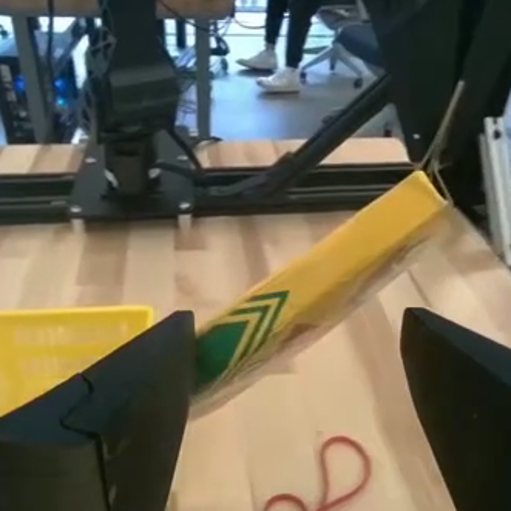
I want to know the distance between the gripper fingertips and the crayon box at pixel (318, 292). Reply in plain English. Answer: The crayon box at pixel (318, 292) lies roughly 0.009 m from the fingertips.
